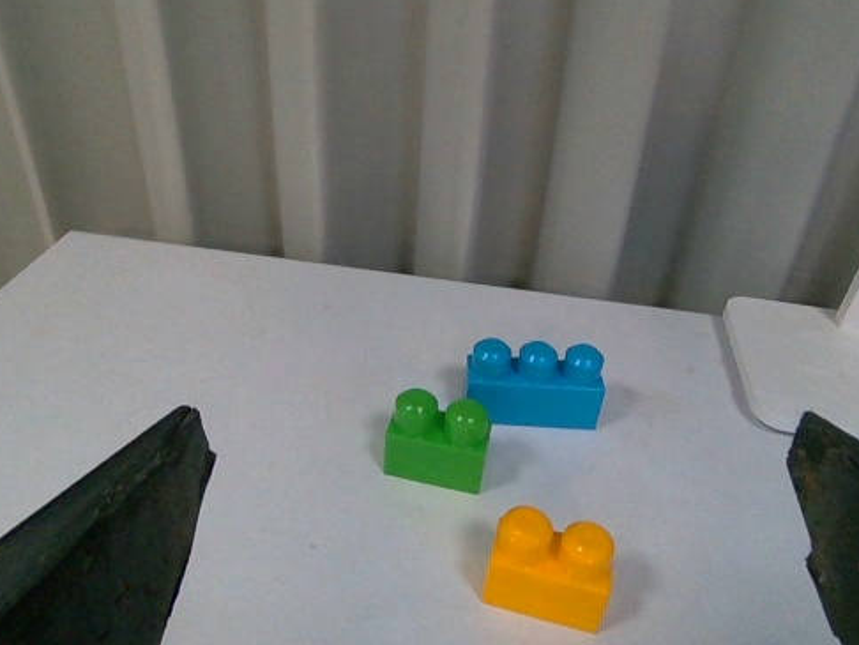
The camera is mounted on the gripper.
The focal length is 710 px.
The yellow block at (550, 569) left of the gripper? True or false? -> false
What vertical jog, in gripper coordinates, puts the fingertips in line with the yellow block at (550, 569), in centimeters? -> down: 23.3 cm
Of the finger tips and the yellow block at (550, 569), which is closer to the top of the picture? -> the finger tips
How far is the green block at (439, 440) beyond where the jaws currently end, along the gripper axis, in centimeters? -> 25.6 cm
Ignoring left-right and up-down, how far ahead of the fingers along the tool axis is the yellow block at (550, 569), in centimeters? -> 16.5 cm
